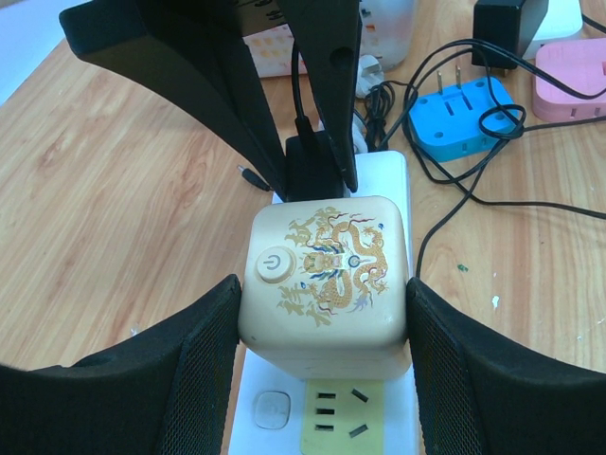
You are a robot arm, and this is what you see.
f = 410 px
Seen from the camera, the point at <353, 430> lies at a depth of 162 mm.
As far as I can tell, the point at <12, 322> is 306 mm from the camera.
The point at <544, 130> is at a depth of 257 mm.
